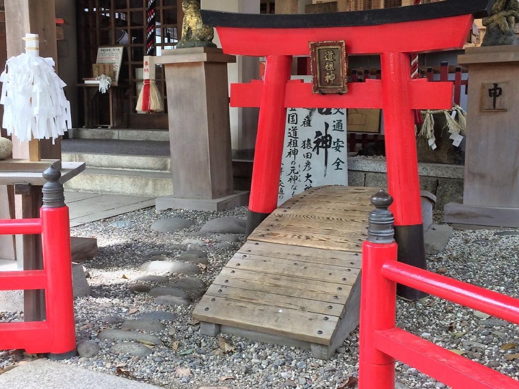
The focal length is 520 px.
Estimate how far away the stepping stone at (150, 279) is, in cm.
384.6
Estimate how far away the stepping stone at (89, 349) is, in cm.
271.1
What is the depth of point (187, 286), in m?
3.719
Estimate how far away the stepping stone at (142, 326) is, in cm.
304.7
